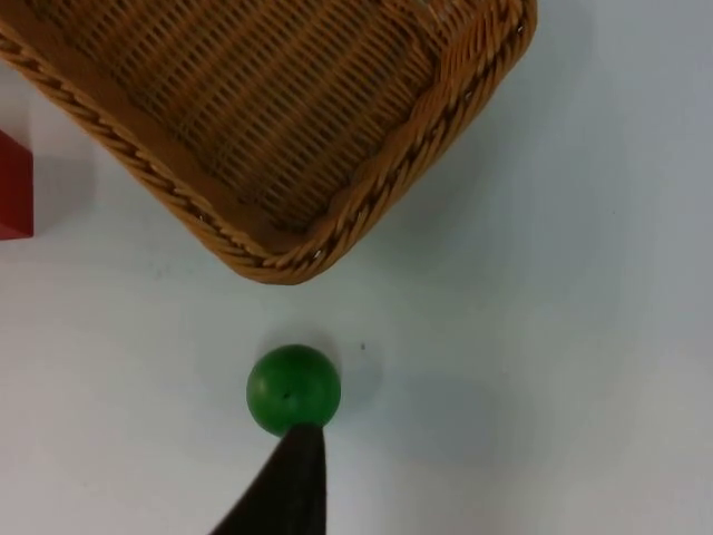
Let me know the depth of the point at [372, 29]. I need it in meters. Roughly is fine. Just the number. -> 0.35
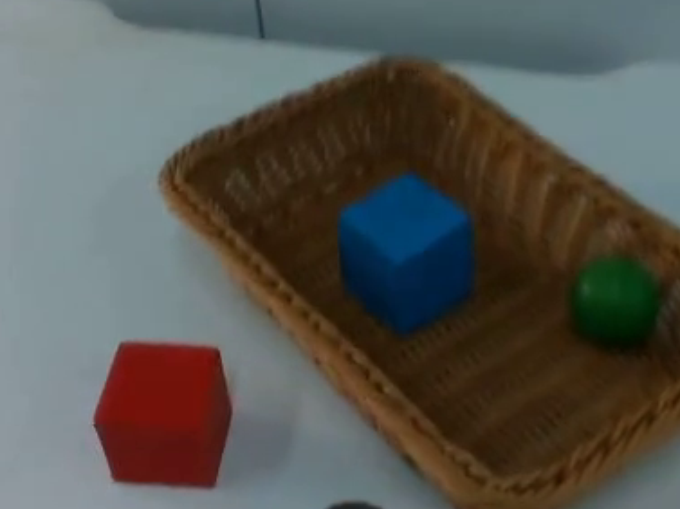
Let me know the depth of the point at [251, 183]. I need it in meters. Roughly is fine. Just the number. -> 0.62
